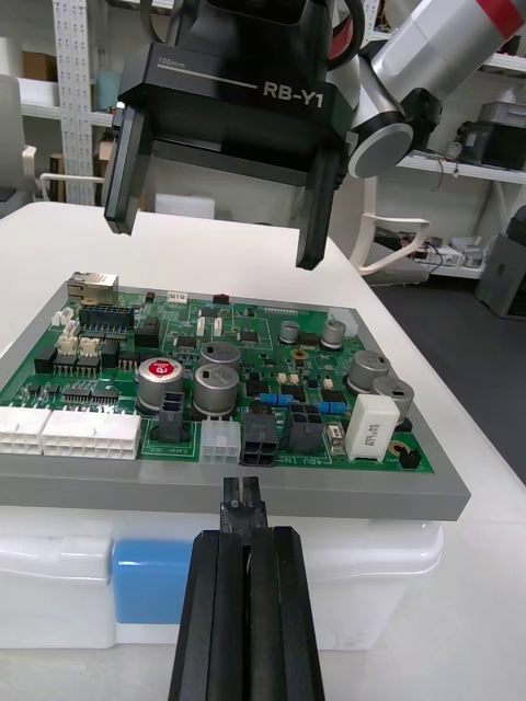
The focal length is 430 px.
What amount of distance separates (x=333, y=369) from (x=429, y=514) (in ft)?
0.28

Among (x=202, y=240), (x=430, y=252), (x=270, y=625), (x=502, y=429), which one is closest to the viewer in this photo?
(x=270, y=625)

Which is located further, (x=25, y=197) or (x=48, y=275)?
(x=25, y=197)

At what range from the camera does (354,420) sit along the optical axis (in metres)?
0.17

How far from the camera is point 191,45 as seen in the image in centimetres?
19.9

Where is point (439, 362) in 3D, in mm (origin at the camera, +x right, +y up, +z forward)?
(1012, -75, 2404)

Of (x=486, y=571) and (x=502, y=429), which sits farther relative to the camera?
(x=502, y=429)

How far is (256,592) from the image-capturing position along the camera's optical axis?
0.09m

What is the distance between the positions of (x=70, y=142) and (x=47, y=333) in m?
2.69

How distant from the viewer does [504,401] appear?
2.12 m

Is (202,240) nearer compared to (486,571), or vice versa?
(486,571)

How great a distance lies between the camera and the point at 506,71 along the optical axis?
9.233 feet

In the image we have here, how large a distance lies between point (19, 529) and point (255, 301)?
180 mm

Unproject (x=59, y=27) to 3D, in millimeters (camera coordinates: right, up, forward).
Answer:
(-1038, 1672, 2211)

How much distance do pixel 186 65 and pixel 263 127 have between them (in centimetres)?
4.4

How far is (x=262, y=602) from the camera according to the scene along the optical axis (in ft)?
0.27

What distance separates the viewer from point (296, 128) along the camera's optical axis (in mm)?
208

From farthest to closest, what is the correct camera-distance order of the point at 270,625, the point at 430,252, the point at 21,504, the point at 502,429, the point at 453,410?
the point at 430,252 > the point at 502,429 > the point at 453,410 > the point at 21,504 > the point at 270,625

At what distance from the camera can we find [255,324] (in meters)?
0.25

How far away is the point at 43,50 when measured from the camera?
99.87 inches

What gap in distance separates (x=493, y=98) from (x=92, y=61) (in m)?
2.64

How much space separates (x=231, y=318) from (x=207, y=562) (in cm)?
17.8

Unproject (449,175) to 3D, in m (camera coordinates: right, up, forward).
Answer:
(1.494, 1.360, 3.349)
